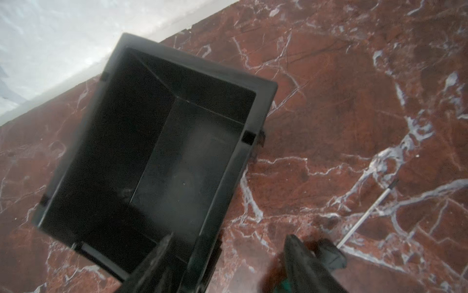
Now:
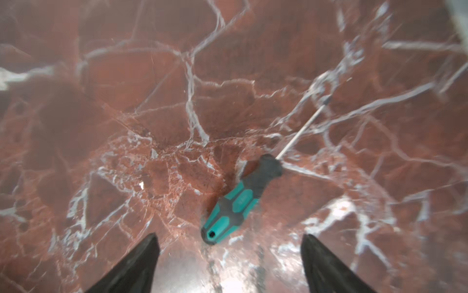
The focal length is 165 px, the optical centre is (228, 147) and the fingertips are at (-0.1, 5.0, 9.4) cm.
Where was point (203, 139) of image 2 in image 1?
[257, 215]
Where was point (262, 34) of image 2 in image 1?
[313, 112]
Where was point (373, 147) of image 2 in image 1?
[460, 237]
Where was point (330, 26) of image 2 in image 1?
[388, 101]
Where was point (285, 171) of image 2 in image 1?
[347, 256]
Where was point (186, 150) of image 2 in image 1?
[240, 225]
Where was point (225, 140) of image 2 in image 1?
[279, 217]
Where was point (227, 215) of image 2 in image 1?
out of view
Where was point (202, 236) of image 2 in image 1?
out of view
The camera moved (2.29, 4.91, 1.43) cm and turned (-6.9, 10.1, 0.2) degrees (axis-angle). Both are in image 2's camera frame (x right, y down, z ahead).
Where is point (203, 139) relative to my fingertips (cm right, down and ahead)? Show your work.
Match in image 1: (257, 215)
Lens distortion: small, but non-square pixels can throw off triangulation
Depth ≈ 15.5 cm
Right of the camera = (x − centre x) × depth ÷ focal length = (203 − 228) × 15.5 ÷ 165 = -2.3 cm
Down from the camera = (y − centre y) × depth ÷ focal length = (139 − 147) × 15.5 ÷ 165 = -0.8 cm
Offset = (right, down, depth) − fingertips = (-2.3, -0.8, 15.5) − (-0.1, 5.0, 9.4) = (-2.2, -5.8, 6.1) cm
Between the fingers? no
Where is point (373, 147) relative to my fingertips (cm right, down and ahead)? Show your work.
Match in image 1: (460, 237)
Lens distortion: small, but non-square pixels can throw off triangulation
Depth ≈ 15.7 cm
Right of the camera = (x − centre x) × depth ÷ focal length = (373 − 228) × 15.7 ÷ 165 = 13.8 cm
Down from the camera = (y − centre y) × depth ÷ focal length = (147 − 147) × 15.7 ÷ 165 = 0.0 cm
Offset = (right, down, depth) − fingertips = (13.8, 0.0, 15.7) − (-0.1, 5.0, 9.4) = (13.9, -5.0, 6.3) cm
Between the fingers? no
